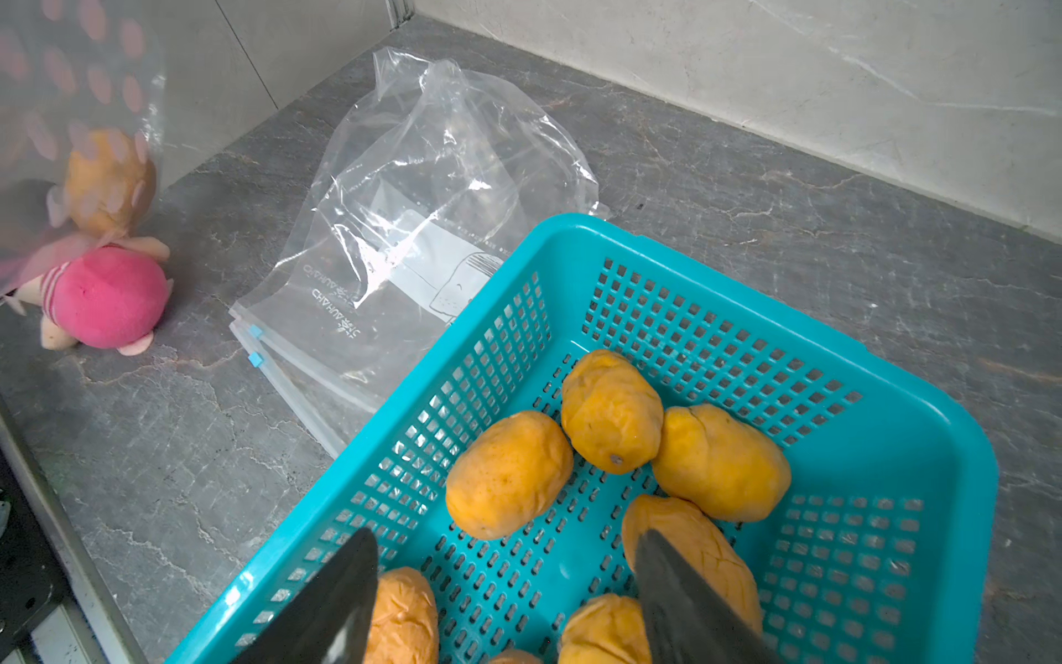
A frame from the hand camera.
width across the potato at [510, 473]: 6.1 centimetres.
depth at the potato at [510, 473]: 23.1 centimetres.
